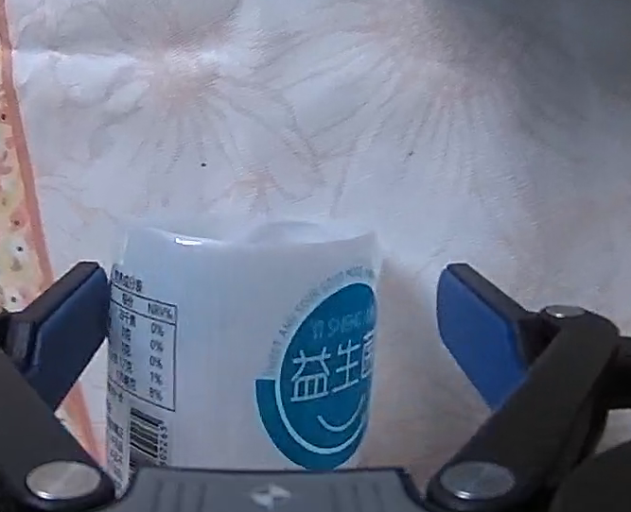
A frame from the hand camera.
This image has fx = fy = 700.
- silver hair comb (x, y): Can't see any silver hair comb.
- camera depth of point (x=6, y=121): 23 cm.
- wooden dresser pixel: No wooden dresser in this image.
